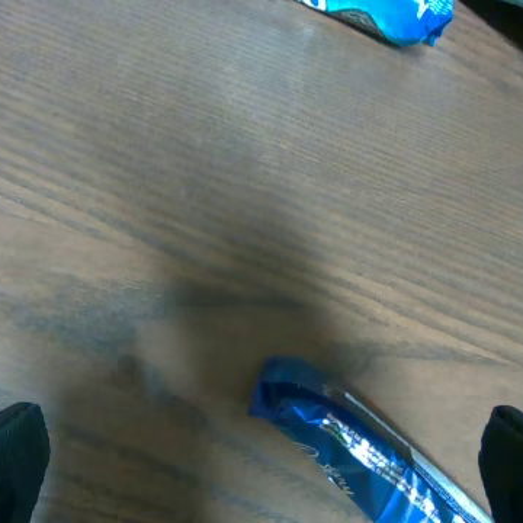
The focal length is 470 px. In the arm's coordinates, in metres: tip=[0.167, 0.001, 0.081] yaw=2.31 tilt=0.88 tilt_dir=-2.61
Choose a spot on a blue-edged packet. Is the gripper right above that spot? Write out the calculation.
Blue-edged packet: at (378, 469)
Where the gripper would land: (195, 444)
Offset right in the image ≈ 0.068 m
Offset up in the image ≈ -0.008 m
Image right, in the arm's axes = (cos(yaw), sin(yaw)) = (cos(2.31), sin(2.31)) = (-0.674, 0.739)
Image up, in the arm's axes = (-sin(yaw), cos(yaw)) = (-0.739, -0.674)
Move = offset right × image right + offset up × image up = 0.068 × (-0.674, 0.739) + (-0.008) × (-0.739, -0.674) = (-0.040, 0.056) m
New position = tip + move = (0.167, 0.001) + (-0.040, 0.056) = (0.127, 0.057) m
Length of the move = √((-0.040)² + 0.056²) = 0.069 m
Lined up (within 0.02 m)? 0.069 ≥ 0.02, so no
